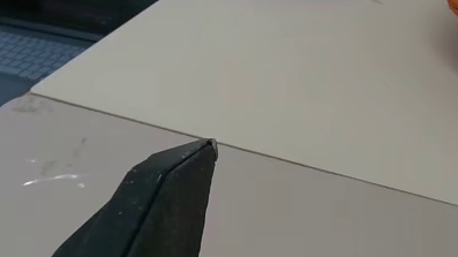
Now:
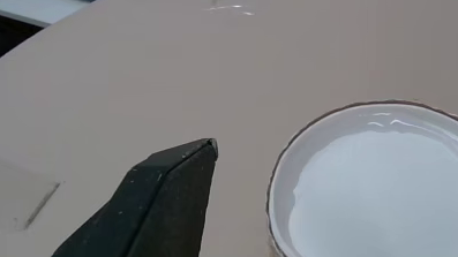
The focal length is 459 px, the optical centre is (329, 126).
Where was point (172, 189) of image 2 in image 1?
on the gripper
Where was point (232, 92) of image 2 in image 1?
out of view
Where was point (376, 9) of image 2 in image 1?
hidden
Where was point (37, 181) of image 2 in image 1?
out of view
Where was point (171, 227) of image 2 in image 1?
on the gripper
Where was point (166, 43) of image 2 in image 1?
out of view
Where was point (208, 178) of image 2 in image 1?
on the gripper
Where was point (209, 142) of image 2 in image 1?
on the gripper
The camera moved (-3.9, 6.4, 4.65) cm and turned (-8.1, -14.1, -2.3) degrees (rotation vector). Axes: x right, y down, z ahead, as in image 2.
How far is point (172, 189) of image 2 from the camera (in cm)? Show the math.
Same point in image 1: it moves with the camera, so can't triangulate
Estimated depth ~ 7.8 cm
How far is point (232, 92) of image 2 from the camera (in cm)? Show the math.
Same point in image 1: out of view, so can't triangulate
Estimated depth ~ 24.6 cm
